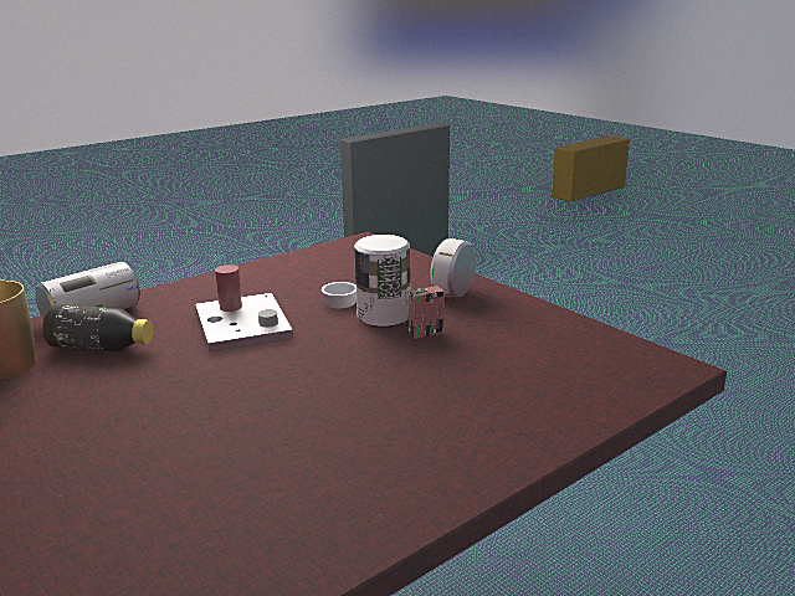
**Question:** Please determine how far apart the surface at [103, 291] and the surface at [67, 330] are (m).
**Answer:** 0.105

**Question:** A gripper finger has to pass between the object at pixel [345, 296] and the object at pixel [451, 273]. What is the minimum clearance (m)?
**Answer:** 0.106

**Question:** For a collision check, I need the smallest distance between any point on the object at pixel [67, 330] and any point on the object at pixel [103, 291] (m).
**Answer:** 0.007

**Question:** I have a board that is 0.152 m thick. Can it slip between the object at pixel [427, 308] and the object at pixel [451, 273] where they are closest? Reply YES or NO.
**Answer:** NO.

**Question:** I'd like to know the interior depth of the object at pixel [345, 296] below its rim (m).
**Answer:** 0.017

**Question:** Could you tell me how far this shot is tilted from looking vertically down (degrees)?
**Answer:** 67

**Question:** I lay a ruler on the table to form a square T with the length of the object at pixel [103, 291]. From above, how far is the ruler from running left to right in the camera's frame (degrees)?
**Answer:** 46

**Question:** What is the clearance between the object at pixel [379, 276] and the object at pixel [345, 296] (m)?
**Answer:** 0.023

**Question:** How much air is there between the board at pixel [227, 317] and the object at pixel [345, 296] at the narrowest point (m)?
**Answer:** 0.065

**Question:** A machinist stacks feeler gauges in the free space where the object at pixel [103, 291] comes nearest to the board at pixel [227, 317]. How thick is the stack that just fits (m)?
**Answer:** 0.081

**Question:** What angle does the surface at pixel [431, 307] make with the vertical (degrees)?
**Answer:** 0

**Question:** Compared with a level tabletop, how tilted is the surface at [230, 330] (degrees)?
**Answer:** 2

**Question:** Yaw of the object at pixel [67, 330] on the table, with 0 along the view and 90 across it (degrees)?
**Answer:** 80

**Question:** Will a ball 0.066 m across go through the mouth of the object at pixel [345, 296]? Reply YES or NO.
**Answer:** NO.

